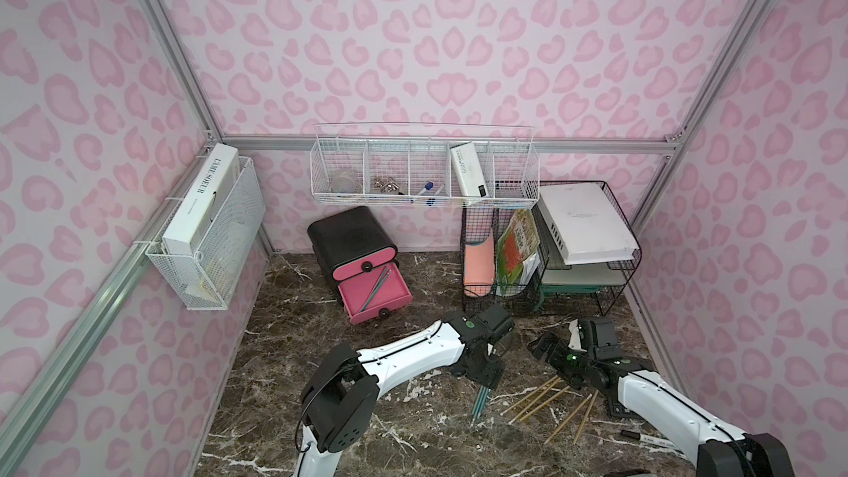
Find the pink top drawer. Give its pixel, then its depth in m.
(387, 255), 1.003 m
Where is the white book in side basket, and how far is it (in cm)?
(186, 233), 66.8 cm
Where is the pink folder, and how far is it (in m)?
(479, 263), 1.160 m
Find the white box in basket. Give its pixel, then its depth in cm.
(467, 162), 92.7 cm
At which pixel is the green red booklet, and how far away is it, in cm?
(519, 250), 103.7 cm
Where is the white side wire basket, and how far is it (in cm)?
(209, 279), 74.1 cm
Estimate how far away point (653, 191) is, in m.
1.070
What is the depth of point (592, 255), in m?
0.904
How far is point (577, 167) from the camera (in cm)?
104.9
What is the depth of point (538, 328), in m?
1.036
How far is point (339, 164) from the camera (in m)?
0.990
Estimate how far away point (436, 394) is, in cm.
91.8
